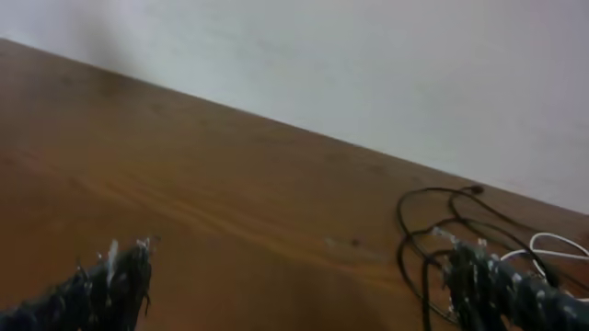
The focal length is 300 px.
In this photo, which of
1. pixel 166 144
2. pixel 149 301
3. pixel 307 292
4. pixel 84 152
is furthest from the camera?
pixel 166 144

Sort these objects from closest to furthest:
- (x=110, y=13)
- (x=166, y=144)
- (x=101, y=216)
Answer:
1. (x=101, y=216)
2. (x=166, y=144)
3. (x=110, y=13)

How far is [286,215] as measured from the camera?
378 millimetres

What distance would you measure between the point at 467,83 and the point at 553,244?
11.61 inches

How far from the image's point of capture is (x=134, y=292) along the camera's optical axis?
0.296 ft

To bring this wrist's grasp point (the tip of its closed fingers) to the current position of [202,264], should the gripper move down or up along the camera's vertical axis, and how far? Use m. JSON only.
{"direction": "down", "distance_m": 0.063}

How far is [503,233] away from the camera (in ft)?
1.489

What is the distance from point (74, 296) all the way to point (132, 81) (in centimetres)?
66.3

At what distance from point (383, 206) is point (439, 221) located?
0.288ft

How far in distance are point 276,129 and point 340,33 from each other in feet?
0.688

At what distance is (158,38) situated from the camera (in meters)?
0.604

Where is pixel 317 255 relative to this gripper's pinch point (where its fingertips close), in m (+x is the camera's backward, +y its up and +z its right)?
(-0.238, -0.067, 0.029)

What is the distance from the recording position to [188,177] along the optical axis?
39.8cm

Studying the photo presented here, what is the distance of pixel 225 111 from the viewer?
60.4cm

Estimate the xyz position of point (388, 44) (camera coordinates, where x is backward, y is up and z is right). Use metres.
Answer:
(-0.527, 0.212, 0.172)

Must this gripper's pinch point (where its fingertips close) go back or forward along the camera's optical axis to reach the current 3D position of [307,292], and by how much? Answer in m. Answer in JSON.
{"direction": "forward", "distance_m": 0.195}

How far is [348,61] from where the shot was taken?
1.815 ft

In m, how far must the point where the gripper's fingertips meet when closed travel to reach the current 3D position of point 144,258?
0.048

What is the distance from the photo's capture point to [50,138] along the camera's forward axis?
40.1cm

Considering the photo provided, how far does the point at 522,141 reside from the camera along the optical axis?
557mm

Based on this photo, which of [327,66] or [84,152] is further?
[327,66]

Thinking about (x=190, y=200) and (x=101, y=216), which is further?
(x=190, y=200)

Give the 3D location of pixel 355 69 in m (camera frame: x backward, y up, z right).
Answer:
(-0.558, 0.177, 0.120)

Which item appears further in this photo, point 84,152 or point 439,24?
point 439,24

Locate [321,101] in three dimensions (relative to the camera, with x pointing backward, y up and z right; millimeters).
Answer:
(-599, 125, 60)

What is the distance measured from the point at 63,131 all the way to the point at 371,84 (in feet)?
1.661

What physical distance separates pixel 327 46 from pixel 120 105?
0.386 meters
